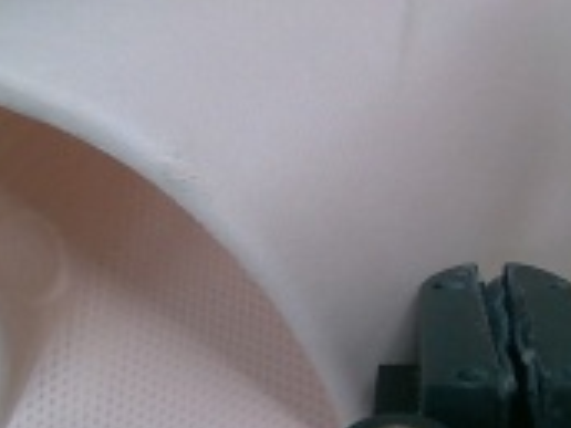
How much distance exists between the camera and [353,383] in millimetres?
89

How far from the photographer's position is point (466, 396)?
0.237 feet

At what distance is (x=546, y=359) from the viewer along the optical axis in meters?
0.074

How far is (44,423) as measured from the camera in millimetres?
158
